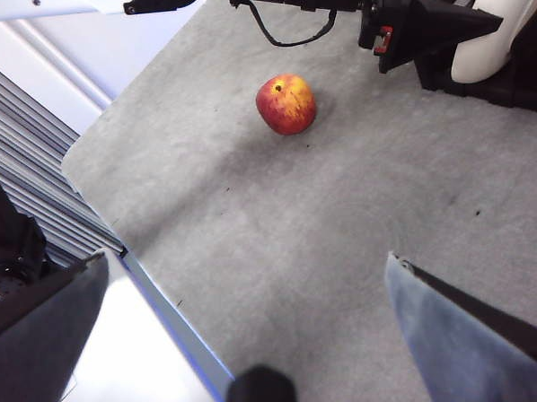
The forward offset of the apple from the gripper's fingertips along the approach axis is 378 mm.
From the hand's current position, the apple is to the right.
